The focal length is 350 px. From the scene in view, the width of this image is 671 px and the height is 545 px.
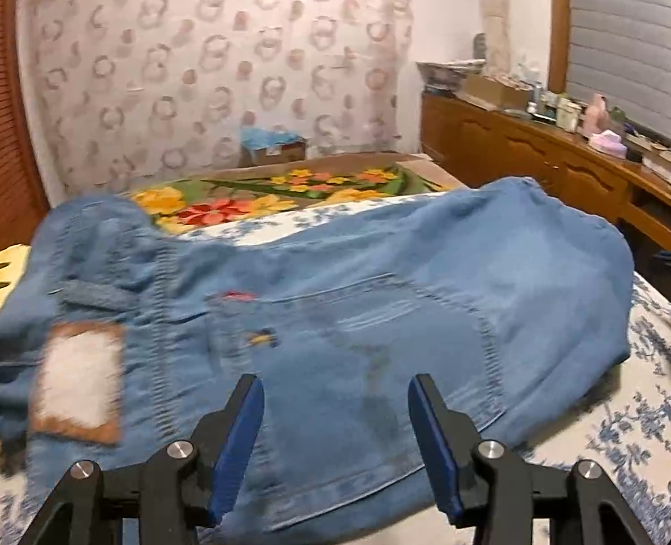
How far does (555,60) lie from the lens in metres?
1.319

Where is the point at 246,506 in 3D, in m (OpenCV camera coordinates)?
(-0.039, 0.100, 0.123)

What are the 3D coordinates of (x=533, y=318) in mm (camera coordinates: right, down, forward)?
(132, 28, 205)

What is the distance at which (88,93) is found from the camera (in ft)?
4.362

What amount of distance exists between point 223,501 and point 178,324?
0.145 m

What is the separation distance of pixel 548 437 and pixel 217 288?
0.232 meters

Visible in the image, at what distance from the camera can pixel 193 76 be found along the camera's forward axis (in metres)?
1.518

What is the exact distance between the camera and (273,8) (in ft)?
4.760

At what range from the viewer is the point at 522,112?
1446mm

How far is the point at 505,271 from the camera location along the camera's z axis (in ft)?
0.850

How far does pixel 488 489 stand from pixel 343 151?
2091 mm

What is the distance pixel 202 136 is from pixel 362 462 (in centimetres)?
191.3

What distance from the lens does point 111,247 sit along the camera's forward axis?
0.187 m

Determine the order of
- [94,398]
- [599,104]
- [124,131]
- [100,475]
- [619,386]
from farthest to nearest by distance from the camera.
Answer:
1. [124,131]
2. [599,104]
3. [619,386]
4. [94,398]
5. [100,475]

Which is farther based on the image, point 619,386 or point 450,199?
point 450,199

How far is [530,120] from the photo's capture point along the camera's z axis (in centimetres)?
138.4

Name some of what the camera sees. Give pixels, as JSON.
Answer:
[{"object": "blue-and-white floral sheet", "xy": [656, 411]}]

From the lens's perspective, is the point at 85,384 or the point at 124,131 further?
the point at 124,131
